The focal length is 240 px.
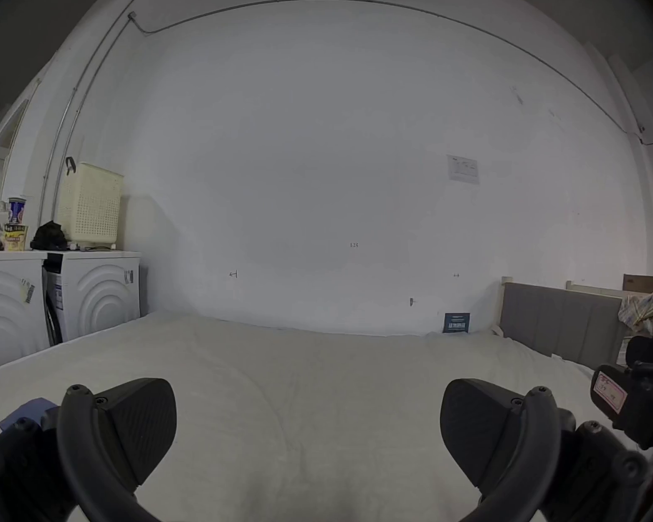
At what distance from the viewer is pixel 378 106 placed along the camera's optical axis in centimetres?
125.2

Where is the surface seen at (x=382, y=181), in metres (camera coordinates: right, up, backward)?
(0.315, 0.439, -1.253)

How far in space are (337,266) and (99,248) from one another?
1.446 metres

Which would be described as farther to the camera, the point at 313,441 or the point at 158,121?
the point at 158,121

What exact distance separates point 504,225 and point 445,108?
2.766 ft

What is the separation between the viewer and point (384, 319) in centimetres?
125.2

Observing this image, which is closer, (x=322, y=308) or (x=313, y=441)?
(x=313, y=441)

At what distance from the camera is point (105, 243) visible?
1032 mm

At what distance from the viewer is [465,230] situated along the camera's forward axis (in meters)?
1.253

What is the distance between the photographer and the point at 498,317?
119.1 cm

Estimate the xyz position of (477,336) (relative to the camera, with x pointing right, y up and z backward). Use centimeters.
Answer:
(84.3, -41.0, -111.5)

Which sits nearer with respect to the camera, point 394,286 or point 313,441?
point 313,441

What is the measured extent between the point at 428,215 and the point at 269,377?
3.717 ft

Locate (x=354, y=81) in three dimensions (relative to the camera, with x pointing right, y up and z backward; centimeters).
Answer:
(20.4, 115.7, -125.1)

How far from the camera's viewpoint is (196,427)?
36.6cm

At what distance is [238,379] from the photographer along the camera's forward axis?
0.597m

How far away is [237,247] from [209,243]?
0.594 feet

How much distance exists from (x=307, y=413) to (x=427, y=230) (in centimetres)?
111.1

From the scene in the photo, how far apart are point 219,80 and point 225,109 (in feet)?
0.998

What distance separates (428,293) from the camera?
1254 millimetres

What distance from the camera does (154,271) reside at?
1.261 metres
